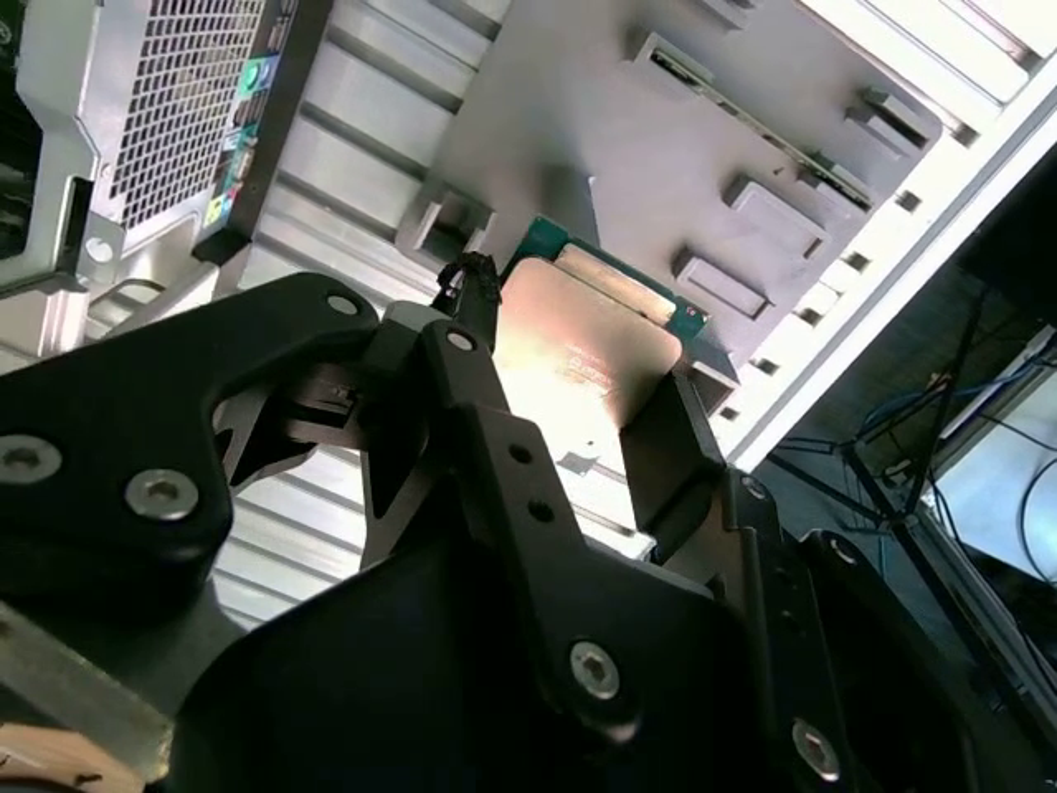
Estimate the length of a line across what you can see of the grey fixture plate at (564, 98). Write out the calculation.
Real size ≈ 21.6 cm
Edge pixels: (489, 52), (854, 235)
Size in pixels = sqrt((854 - 489)^2 + (235 - 52)^2) = 408 px
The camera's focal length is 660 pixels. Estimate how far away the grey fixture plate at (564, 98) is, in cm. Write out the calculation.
Distance from the camera = focal length * real size / size in pixels = 660 * 21.6 / 408 = 34.9 cm
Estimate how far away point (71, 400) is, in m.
0.069
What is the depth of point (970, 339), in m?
1.230
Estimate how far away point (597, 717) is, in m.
0.060
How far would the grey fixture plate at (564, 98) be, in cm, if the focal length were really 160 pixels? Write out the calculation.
Distance from the camera = focal length * real size / size in pixels = 160 * 21.6 / 408 = 8.5 cm
